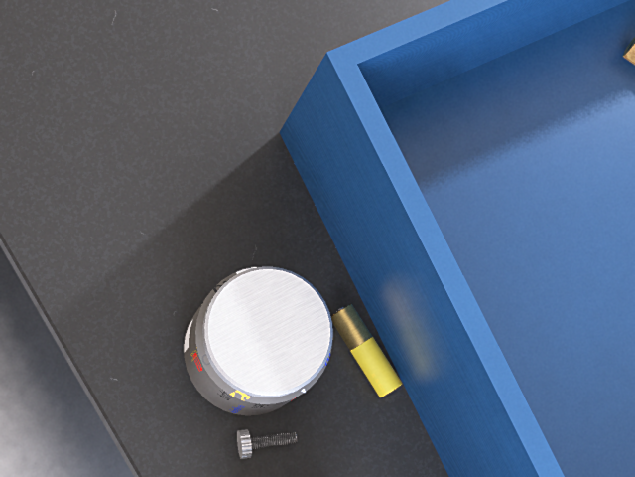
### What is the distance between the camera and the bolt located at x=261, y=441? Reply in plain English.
The bolt located at x=261, y=441 sits about 100.6 centimetres away.

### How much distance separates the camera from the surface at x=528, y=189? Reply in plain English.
It's roughly 109.3 centimetres from the lens.

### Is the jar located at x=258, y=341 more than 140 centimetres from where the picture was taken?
no

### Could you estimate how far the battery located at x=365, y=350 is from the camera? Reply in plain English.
Somewhere near 102.8 centimetres.

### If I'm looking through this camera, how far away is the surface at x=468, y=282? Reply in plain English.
It's roughly 106.8 centimetres from the lens.

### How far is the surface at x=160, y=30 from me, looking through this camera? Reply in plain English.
I'd say 106.8 centimetres.

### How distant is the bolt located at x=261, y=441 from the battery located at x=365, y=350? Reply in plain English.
About 9.4 centimetres.

